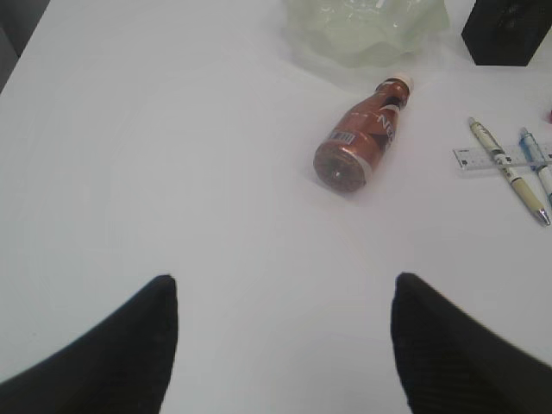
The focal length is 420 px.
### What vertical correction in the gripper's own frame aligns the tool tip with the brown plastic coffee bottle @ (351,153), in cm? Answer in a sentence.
For the arm to point straight at the brown plastic coffee bottle @ (351,153), its up/down shift in the tool frame is 3.1 centimetres down.

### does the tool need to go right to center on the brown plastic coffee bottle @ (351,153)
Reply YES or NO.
YES

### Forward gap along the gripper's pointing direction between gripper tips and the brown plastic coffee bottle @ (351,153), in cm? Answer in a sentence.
The forward offset of the brown plastic coffee bottle @ (351,153) from the gripper's fingertips along the approach axis is 27.0 centimetres.

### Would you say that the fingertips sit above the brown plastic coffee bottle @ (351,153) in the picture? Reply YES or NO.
NO.

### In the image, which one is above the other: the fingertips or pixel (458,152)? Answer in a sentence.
Pixel (458,152) appears above the fingertips in the image.

